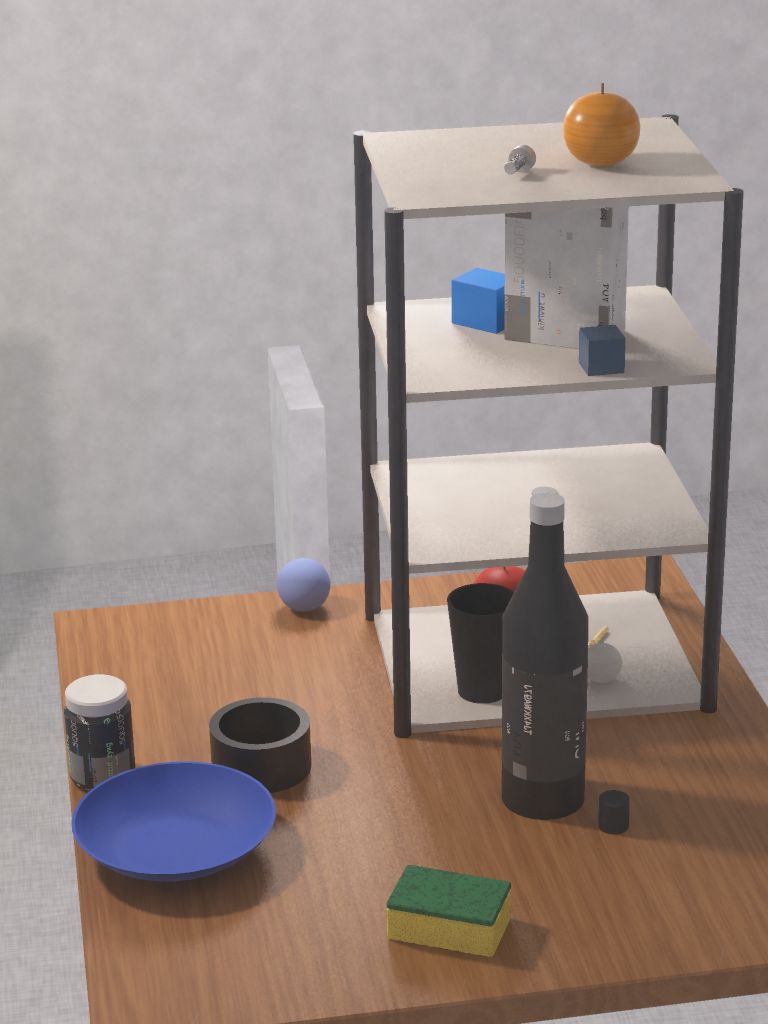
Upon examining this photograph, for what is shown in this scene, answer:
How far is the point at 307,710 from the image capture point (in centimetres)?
224.9

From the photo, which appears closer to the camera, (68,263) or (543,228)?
(543,228)

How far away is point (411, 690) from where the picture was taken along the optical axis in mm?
2263

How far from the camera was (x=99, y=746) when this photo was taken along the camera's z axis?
2.096m

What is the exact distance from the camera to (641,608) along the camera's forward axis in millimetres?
2409

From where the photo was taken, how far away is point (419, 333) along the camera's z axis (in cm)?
218.8

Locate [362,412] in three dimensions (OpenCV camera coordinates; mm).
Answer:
(-22, -100, 2311)

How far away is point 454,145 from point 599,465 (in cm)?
37.5

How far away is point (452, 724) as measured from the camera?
7.246 ft

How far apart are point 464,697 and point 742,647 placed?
209.1cm

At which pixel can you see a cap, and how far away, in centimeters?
(613,812), 203.4 centimeters

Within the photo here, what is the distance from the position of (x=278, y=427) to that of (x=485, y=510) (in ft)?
4.874

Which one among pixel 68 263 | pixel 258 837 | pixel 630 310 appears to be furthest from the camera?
pixel 68 263

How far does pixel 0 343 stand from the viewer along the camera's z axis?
4371 millimetres

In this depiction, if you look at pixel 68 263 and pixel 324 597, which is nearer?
pixel 324 597

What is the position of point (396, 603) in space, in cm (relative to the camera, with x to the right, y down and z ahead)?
(1.2, 8.5, 213.6)

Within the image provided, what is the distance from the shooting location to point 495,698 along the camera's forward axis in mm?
2238

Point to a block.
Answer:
[479,300]

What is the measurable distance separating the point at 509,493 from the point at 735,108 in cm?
242.5
